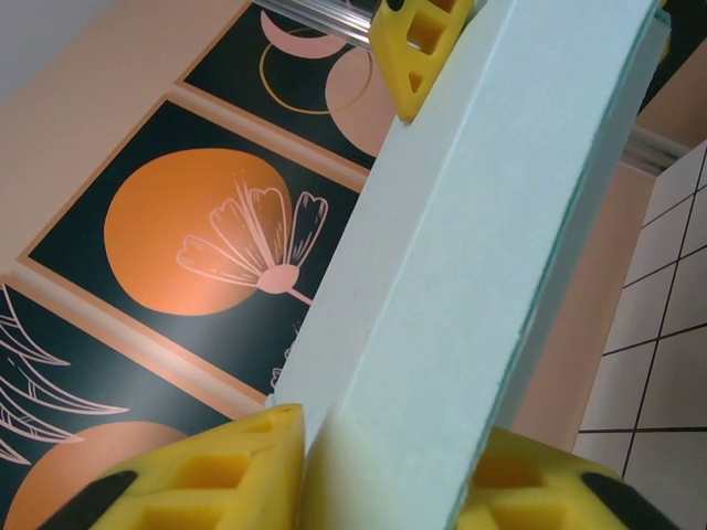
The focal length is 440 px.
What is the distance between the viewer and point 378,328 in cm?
7.4

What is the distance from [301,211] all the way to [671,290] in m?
0.458

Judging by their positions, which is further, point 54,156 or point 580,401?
point 54,156

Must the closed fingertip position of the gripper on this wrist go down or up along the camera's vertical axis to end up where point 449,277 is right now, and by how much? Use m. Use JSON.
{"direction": "up", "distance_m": 0.033}

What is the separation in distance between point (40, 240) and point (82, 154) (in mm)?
144

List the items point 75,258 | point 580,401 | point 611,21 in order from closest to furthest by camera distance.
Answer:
1. point 611,21
2. point 580,401
3. point 75,258

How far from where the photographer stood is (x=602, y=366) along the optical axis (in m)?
0.521

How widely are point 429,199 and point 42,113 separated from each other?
802 mm

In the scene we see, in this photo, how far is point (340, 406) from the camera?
75 mm

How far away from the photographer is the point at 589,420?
0.489 meters

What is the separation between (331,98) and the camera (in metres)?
0.703

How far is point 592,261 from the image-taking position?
2.005ft

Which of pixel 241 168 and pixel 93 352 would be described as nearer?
pixel 93 352

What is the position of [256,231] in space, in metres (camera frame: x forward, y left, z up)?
(0.614, 0.133, 0.051)

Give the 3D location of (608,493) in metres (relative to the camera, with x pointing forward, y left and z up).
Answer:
(0.060, -0.035, -0.031)

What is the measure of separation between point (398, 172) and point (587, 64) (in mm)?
70

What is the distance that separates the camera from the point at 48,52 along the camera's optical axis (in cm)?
69.6

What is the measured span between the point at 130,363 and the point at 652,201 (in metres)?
0.734

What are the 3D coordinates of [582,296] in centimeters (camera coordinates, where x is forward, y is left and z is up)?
(59.1, -31.5, -3.9)

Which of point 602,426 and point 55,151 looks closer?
point 602,426

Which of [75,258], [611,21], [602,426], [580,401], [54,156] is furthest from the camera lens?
[54,156]

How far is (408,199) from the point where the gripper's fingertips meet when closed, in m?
0.051

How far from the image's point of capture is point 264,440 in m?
0.074

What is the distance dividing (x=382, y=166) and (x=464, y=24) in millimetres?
57

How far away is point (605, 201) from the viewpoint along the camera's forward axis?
2.126 feet

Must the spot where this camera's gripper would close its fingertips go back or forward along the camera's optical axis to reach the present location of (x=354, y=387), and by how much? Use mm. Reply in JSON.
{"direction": "back", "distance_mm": 20}

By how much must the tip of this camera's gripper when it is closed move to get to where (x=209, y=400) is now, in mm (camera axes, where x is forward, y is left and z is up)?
(437, 175, -128)
